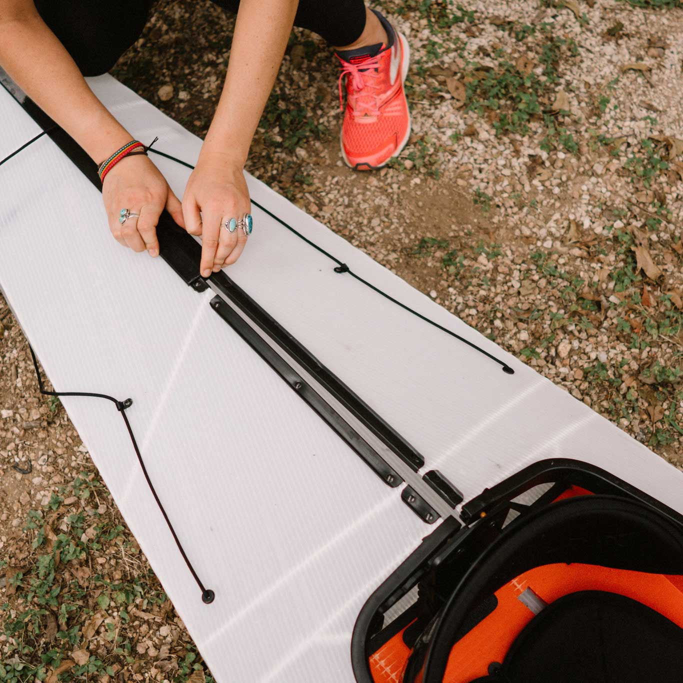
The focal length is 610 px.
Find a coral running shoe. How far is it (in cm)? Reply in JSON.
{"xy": [375, 101], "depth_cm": 93.2}
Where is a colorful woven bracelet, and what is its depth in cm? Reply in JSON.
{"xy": [117, 158], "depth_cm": 68.8}
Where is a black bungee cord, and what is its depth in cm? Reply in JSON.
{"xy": [343, 267], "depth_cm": 73.0}
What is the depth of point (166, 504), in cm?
64.5
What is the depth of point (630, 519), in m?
0.516
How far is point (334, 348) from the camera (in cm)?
67.5
